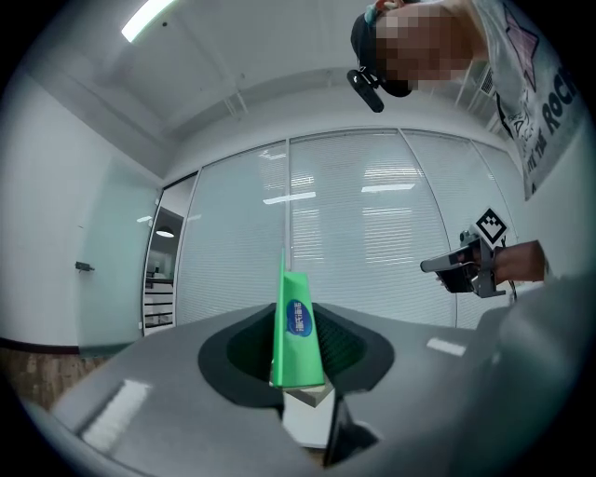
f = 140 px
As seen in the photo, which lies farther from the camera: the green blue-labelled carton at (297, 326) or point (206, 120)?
point (206, 120)
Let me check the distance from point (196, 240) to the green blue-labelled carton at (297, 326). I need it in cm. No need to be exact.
140
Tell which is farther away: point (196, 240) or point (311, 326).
point (196, 240)
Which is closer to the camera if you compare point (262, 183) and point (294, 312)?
point (294, 312)
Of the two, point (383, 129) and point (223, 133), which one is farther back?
point (223, 133)
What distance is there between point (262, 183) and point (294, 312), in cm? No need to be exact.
121
